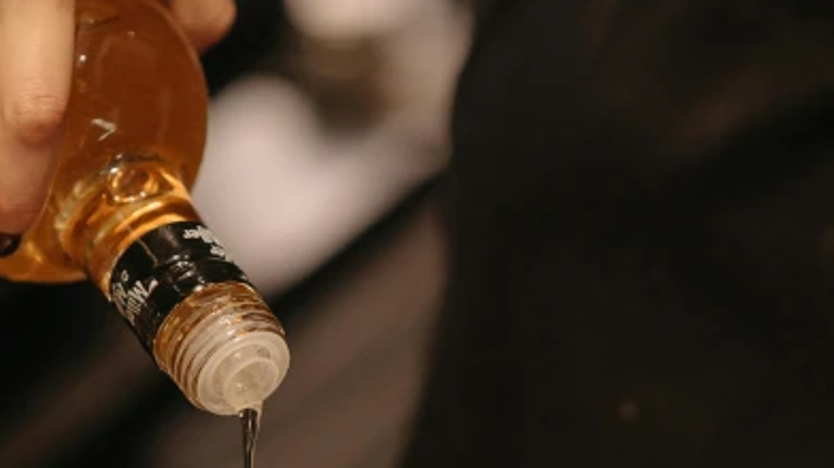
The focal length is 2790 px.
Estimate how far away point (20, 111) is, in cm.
76.7
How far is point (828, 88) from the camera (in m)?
1.054
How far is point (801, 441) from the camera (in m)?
1.078
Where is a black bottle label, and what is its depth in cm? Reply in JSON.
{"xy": [167, 273], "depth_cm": 72.5}
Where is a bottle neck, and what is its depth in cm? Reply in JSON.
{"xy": [175, 286], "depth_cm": 72.2}
